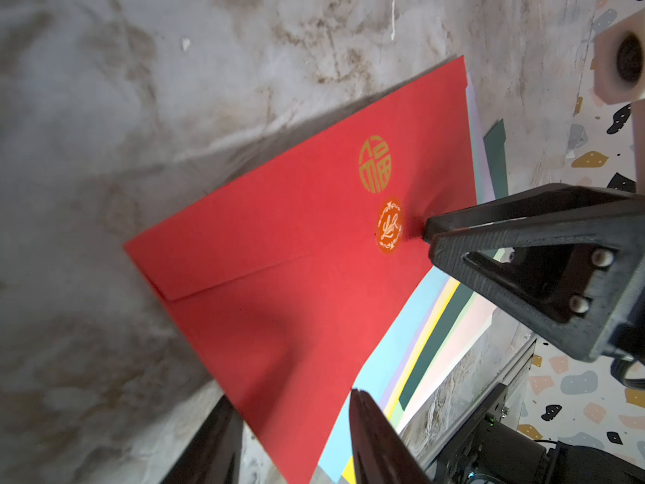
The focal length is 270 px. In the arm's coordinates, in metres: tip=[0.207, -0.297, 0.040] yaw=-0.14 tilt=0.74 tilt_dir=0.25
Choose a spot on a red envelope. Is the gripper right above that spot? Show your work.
Red envelope: at (292, 251)
Spot straight below the gripper: (267, 378)
Gap right in the image: about 0.015 m
Gap up in the image: about 0.046 m
Image right, in the arm's axes = (cos(yaw), sin(yaw)) = (cos(-0.14), sin(-0.14)) = (0.990, -0.140)
Image up, in the arm's axes = (-sin(yaw), cos(yaw)) = (0.140, 0.990)
Move = gap right * image right + gap up * image up = 0.015 * (0.990, -0.140) + 0.046 * (0.140, 0.990) = (0.021, 0.043) m
Goal = tip + move = (0.207, -0.297) + (0.021, 0.043) = (0.228, -0.254) m
Length of the move = sqrt(0.021^2 + 0.043^2) = 0.048 m
Lined up (within 0.02 m)? 0.048 >= 0.02, so no
